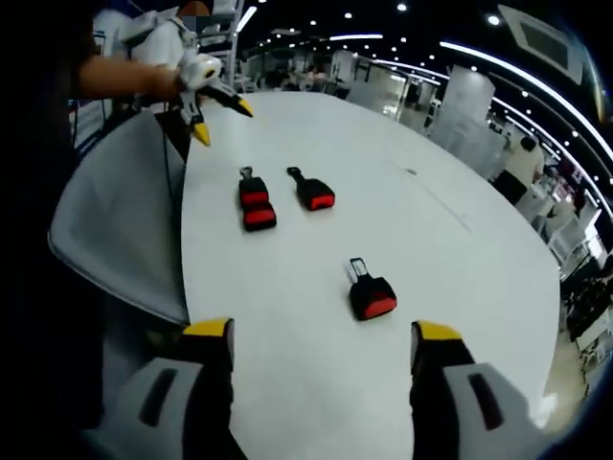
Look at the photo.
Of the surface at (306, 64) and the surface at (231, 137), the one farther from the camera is the surface at (306, 64).
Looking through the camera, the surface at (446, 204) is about 46.2 centimetres away.
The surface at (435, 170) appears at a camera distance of 62.8 centimetres.
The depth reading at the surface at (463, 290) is 27.4 centimetres.
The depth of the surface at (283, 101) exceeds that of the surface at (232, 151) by 65.3 centimetres.
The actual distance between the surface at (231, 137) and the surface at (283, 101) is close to 82.4 centimetres.
